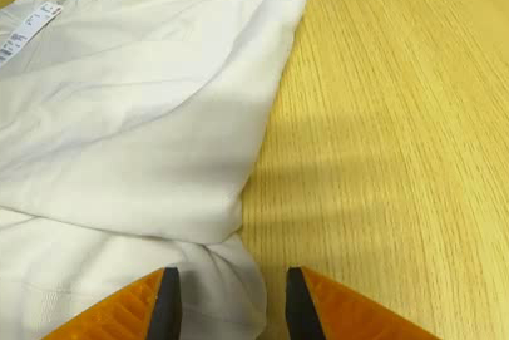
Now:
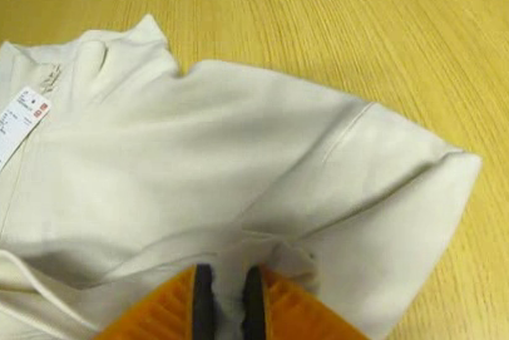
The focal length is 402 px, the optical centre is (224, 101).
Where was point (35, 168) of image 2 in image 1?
[48, 36]
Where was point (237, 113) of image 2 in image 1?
[170, 2]
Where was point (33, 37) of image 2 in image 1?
out of view
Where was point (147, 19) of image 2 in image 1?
out of view
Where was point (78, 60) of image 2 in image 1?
out of view
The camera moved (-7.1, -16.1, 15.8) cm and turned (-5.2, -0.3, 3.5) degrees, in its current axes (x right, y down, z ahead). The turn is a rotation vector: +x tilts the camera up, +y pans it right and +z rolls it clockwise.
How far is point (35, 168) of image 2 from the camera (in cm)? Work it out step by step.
In image 1: (48, 36)
Lens distortion: too large to triangulate
Estimated depth ≈ 25.2 cm
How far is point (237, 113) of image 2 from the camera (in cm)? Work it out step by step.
In image 1: (170, 2)
Lens distortion: too large to triangulate
Estimated depth ≈ 24.2 cm
